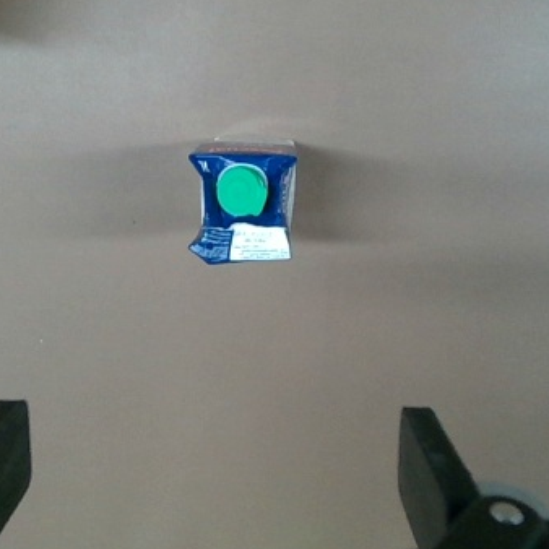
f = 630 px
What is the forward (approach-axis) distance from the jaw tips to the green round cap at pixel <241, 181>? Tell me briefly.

Around 23.3 cm to go.

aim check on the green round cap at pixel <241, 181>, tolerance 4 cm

no

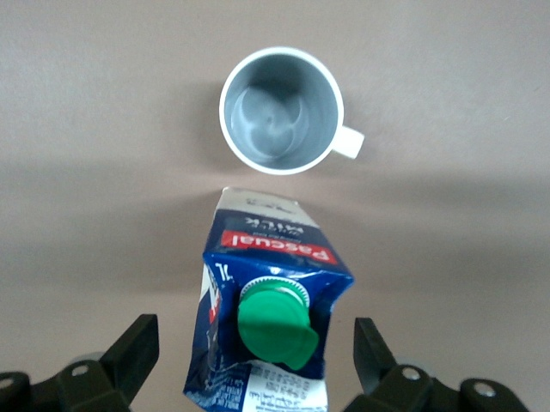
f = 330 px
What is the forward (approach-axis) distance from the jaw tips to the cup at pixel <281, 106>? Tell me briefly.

Around 15.7 cm to go.

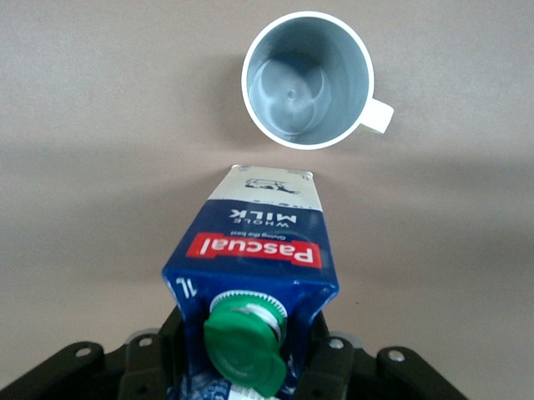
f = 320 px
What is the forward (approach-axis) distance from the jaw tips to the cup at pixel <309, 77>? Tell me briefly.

Around 13.5 cm to go.

